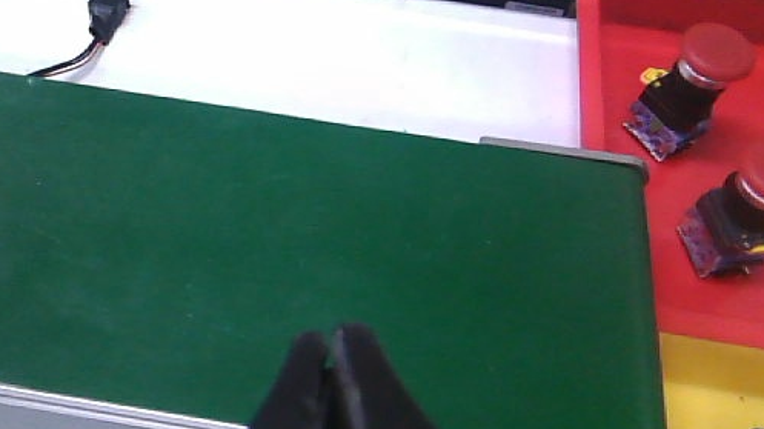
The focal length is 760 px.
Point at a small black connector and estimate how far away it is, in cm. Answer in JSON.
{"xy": [109, 6], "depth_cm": 48.1}
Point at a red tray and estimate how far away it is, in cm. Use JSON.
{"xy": [635, 11], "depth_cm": 49.0}
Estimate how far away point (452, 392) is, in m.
0.290
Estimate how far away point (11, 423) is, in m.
0.320
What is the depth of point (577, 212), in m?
0.338
